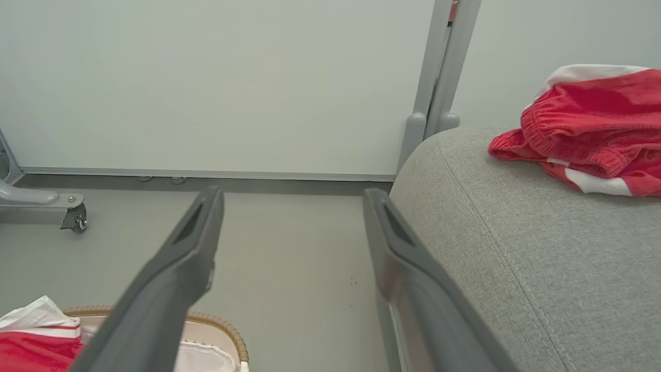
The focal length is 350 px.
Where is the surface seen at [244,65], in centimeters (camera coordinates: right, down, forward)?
(-17.2, -24.4, 67.9)

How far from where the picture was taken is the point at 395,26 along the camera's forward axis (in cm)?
66.3

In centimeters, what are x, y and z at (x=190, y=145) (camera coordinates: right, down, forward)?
(-32.6, -9.3, 77.8)

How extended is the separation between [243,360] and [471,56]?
2.174 feet

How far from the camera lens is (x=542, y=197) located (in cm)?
35.6

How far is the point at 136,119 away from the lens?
2.390 ft

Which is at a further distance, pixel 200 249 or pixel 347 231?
pixel 347 231

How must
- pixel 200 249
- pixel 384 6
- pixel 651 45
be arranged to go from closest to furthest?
pixel 200 249 < pixel 384 6 < pixel 651 45

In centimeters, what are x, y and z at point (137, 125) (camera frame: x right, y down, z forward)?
(-43.9, -13.8, 73.7)

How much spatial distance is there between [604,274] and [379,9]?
539 mm

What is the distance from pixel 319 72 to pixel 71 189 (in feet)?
2.393

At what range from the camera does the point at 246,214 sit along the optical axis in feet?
2.705

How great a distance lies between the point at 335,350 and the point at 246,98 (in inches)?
20.02

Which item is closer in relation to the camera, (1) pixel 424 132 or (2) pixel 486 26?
(2) pixel 486 26

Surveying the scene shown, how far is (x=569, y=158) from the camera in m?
0.350

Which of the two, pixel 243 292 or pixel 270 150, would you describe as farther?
pixel 270 150

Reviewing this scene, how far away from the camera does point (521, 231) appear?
1.090 ft

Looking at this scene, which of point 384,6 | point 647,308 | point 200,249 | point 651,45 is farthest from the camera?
point 651,45

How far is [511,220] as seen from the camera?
13.58 inches

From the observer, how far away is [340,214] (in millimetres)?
847

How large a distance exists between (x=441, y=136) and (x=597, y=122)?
0.646ft

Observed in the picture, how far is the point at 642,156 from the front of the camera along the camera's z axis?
0.323m

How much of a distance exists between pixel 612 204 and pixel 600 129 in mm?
70
